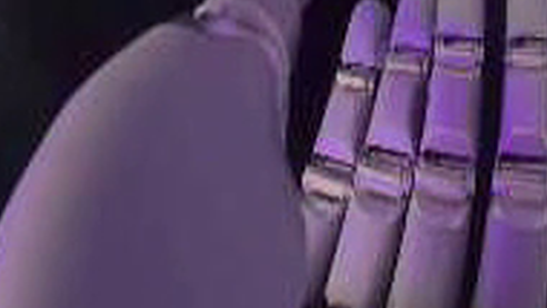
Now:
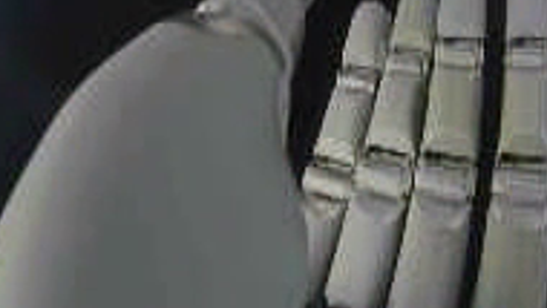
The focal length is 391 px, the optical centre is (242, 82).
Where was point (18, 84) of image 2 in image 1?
[26, 84]
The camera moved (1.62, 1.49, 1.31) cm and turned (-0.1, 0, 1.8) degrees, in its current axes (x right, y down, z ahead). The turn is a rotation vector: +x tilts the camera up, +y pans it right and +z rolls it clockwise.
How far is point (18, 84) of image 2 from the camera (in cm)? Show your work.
Same point in image 1: (26, 84)
Lens distortion: too large to triangulate
Depth ~ 89.6 cm
